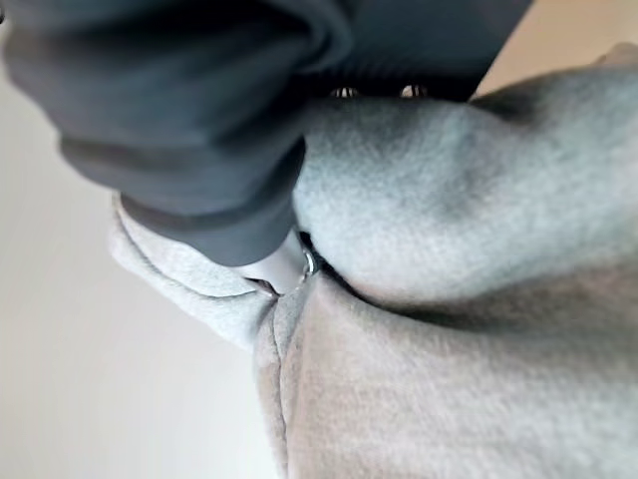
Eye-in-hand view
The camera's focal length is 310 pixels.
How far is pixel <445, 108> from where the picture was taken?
0.074 metres
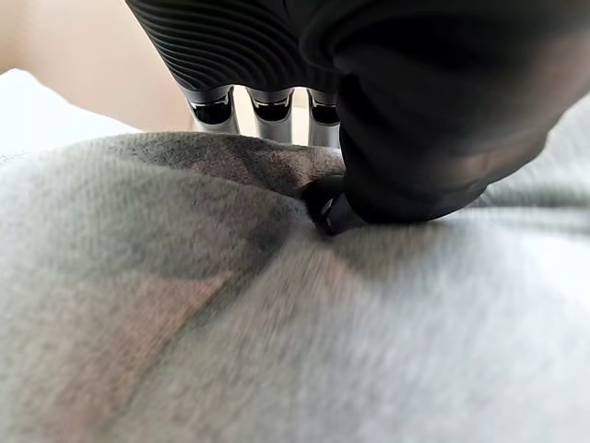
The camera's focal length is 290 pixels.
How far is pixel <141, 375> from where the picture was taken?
0.086 metres
